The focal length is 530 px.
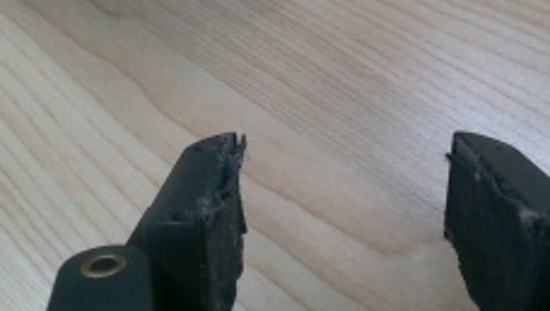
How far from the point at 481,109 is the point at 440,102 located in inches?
0.43

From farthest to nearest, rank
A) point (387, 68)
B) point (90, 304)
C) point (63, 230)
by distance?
point (63, 230) → point (387, 68) → point (90, 304)

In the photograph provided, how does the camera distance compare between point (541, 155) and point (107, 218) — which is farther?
point (107, 218)

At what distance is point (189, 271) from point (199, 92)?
0.102 metres

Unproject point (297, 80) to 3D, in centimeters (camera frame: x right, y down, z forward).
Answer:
(0.7, -2.3, 15.8)

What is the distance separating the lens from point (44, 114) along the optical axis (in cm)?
19.0

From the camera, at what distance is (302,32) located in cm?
16.2

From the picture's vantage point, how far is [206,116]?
0.166m

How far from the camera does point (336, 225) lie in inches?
5.64

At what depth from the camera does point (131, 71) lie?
0.181 m

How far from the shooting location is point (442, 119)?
14.1 cm

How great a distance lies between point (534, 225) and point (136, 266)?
0.054m

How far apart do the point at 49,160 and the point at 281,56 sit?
0.290ft

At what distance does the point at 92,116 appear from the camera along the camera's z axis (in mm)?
182

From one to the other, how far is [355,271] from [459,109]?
5.2 centimetres

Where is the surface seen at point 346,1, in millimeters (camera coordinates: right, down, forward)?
(22, -48, 160)

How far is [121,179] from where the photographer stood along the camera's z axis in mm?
171

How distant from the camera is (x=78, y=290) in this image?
0.067 meters

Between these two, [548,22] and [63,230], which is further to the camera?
[63,230]

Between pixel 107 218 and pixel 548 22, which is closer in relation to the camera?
pixel 548 22

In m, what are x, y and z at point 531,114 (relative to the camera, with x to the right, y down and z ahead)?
(0.067, -0.011, 0.133)

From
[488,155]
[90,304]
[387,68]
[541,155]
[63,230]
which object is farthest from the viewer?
[63,230]

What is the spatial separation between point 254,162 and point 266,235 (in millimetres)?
22
